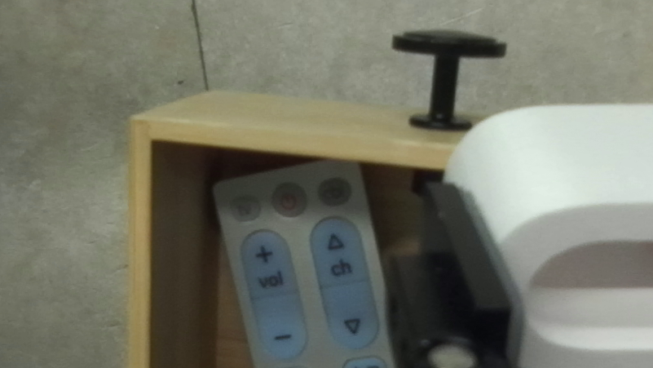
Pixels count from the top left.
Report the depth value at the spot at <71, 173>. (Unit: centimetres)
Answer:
40.8
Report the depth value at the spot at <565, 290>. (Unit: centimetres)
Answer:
15.1
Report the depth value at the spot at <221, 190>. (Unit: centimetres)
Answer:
27.8
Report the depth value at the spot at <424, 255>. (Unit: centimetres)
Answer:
14.7
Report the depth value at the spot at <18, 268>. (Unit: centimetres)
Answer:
42.8
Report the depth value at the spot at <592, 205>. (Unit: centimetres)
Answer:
13.1
